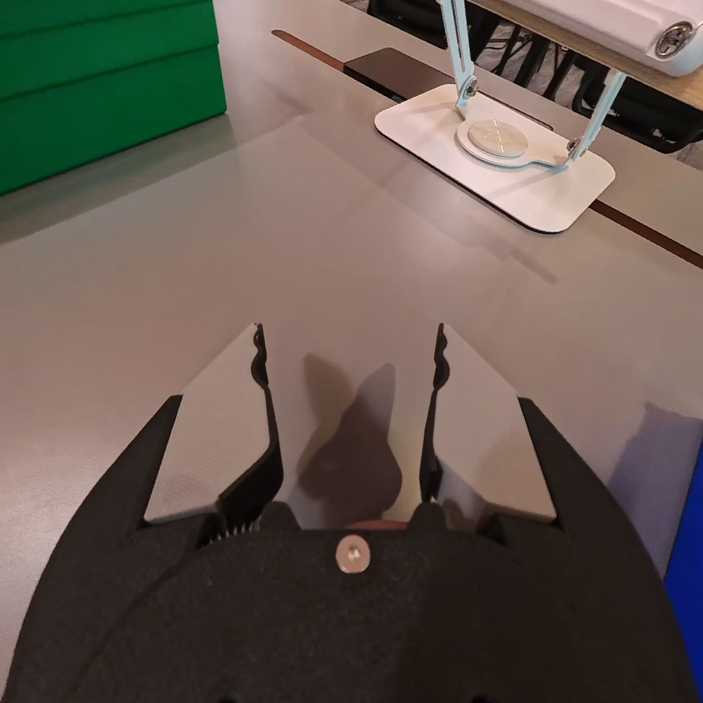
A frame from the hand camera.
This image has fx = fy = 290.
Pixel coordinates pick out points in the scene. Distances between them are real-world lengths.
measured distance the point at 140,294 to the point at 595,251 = 359mm
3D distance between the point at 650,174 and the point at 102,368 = 537mm
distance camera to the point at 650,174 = 324mm
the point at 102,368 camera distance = 168mm
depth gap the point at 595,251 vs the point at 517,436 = 181mm
